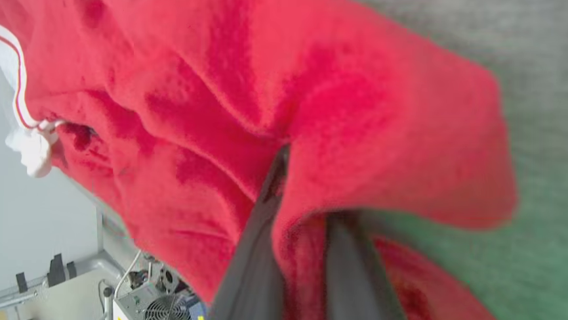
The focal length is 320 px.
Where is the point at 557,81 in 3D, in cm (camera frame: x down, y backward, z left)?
(-1.8, -6.9, -6.4)

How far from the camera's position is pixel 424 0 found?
8.2cm

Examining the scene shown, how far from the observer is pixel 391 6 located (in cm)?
8.7

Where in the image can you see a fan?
(163, 313)

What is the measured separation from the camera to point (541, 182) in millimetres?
76

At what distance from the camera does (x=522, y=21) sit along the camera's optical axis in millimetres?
70

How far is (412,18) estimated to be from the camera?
8.4 cm

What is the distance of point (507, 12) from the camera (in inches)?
2.82

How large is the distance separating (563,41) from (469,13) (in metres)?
0.022

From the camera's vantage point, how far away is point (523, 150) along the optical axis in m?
0.077

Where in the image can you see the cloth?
[303, 99]

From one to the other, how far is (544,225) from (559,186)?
0.037 ft

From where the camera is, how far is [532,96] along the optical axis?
7.3 cm

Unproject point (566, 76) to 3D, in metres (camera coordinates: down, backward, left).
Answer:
(-0.019, -0.068, -0.066)
